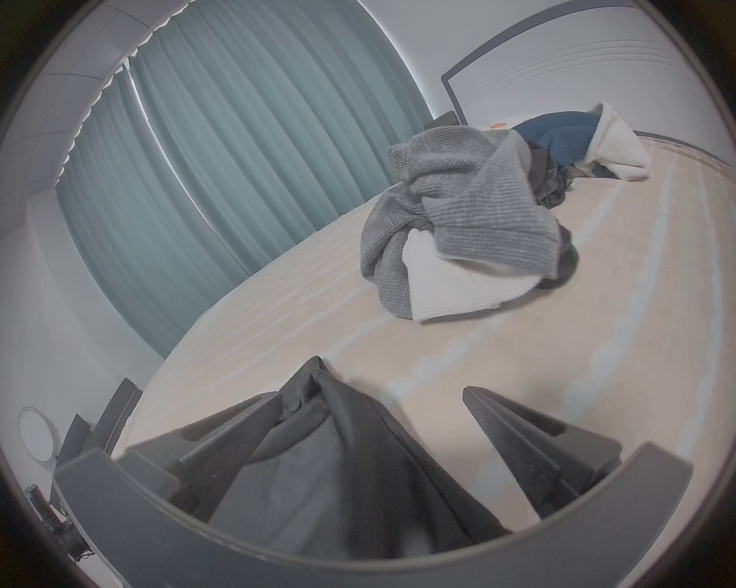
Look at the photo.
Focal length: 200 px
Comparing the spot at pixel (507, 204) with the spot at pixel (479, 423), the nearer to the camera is the spot at pixel (479, 423).
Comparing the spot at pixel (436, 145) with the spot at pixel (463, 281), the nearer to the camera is the spot at pixel (463, 281).
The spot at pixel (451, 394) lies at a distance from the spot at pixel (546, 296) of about 0.102 m.
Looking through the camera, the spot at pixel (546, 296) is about 0.117 m away.
